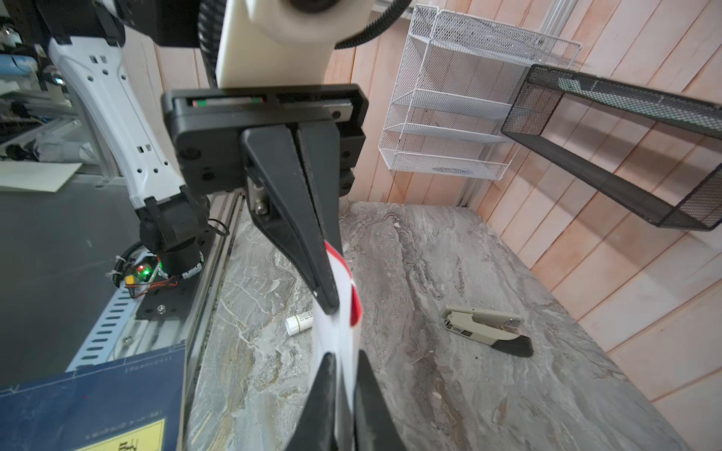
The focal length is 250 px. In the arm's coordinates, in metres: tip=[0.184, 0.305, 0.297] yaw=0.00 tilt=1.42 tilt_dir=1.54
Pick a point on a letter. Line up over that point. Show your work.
Letter: pixel (332, 335)
Where the gripper would land: (340, 364)
Offset right in the image ≈ -0.003 m
Offset up in the image ≈ 0.011 m
Image right, in the arm's axes = (cos(yaw), sin(yaw)) = (cos(0.00), sin(0.00)) = (1.000, 0.000)
Image up, in the arm's axes = (-sin(yaw), cos(yaw)) = (0.000, 1.000)
Move = offset right · image right + offset up · image up = -0.003 · (1.000, 0.000) + 0.011 · (0.000, 1.000) = (-0.003, 0.011) m
Target = tip + move = (0.184, 0.305) + (-0.003, 0.011) = (0.181, 0.316) m
Distance to move = √((-0.003)² + 0.011²) = 0.011 m
Lined up before the move (within 0.02 m)? 0.011 < 0.02, so yes
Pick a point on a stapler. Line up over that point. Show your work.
Stapler: pixel (484, 330)
Where the gripper would land: (340, 364)
Offset right in the image ≈ 0.294 m
Offset up in the image ≈ 0.201 m
Image right, in the arm's axes = (cos(yaw), sin(yaw)) = (cos(0.00), sin(0.00)) = (1.000, 0.000)
Image up, in the arm's axes = (-sin(yaw), cos(yaw)) = (0.000, 1.000)
Move = offset right · image right + offset up · image up = 0.294 · (1.000, 0.000) + 0.201 · (0.000, 1.000) = (0.294, 0.201) m
Target = tip + move = (0.184, 0.305) + (0.294, 0.201) = (0.478, 0.506) m
Distance to move = √(0.294² + 0.201²) = 0.356 m
Lined up before the move (within 0.02 m)? 0.356 ≥ 0.02, so no
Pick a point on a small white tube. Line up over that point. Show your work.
Small white tube: pixel (299, 323)
Where the gripper would land: (340, 364)
Offset right in the image ≈ -0.023 m
Offset up in the image ≈ 0.185 m
Image right, in the arm's axes = (cos(yaw), sin(yaw)) = (cos(0.00), sin(0.00)) = (1.000, 0.000)
Image up, in the arm's axes = (-sin(yaw), cos(yaw)) = (0.000, 1.000)
Move = offset right · image right + offset up · image up = -0.023 · (1.000, 0.000) + 0.185 · (0.000, 1.000) = (-0.023, 0.185) m
Target = tip + move = (0.184, 0.305) + (-0.023, 0.185) = (0.161, 0.490) m
Distance to move = √((-0.023)² + 0.185²) = 0.186 m
Lined up before the move (within 0.02 m)? 0.186 ≥ 0.02, so no
